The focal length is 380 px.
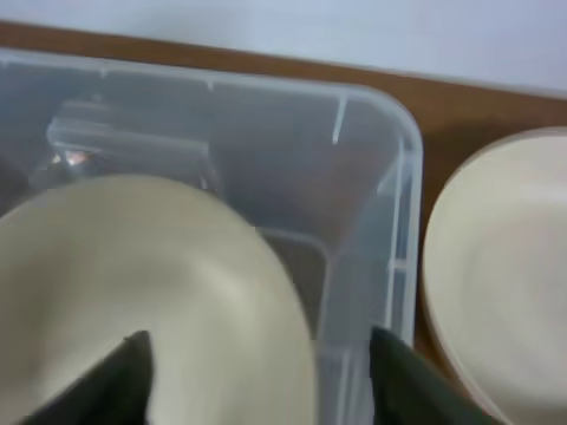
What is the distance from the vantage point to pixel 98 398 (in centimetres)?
6.4

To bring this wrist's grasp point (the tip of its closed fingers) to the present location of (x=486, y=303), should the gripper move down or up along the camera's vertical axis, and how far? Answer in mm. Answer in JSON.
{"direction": "down", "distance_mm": 26}

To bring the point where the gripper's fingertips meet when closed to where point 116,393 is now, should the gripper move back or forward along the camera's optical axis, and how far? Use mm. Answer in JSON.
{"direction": "back", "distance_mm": 24}

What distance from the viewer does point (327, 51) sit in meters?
0.345

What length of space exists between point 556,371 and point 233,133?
0.241 meters

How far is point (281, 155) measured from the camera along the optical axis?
0.196 m

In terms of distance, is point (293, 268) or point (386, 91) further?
point (386, 91)

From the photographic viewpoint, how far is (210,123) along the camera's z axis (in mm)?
183

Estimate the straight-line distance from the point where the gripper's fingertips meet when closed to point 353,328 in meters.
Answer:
0.092

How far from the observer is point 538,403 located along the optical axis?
0.783 feet

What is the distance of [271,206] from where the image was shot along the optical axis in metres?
0.246

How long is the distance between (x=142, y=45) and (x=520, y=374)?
40.3 centimetres

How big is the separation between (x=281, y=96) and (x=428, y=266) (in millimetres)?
157

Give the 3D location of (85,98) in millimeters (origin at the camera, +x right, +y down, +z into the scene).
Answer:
(-99, -57, 183)

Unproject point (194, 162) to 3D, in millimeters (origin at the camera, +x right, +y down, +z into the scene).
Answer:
(-51, -29, 216)

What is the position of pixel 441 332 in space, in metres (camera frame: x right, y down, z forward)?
(0.096, 0.073, 0.242)

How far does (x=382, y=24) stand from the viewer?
311 millimetres

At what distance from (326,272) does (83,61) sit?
18.8cm

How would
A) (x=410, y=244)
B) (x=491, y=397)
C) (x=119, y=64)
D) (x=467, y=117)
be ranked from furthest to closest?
(x=467, y=117)
(x=491, y=397)
(x=119, y=64)
(x=410, y=244)

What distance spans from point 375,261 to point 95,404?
12.2 cm

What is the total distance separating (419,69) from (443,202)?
0.477 ft

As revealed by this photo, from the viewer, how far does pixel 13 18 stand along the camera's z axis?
37.4 centimetres

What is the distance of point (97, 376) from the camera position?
69 millimetres

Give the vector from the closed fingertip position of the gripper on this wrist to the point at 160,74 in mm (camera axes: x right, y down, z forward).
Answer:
(-45, -94, 67)

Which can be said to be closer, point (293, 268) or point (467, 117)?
point (293, 268)

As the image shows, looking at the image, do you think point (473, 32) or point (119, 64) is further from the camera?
point (473, 32)

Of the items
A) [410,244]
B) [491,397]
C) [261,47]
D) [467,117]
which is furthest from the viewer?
[261,47]
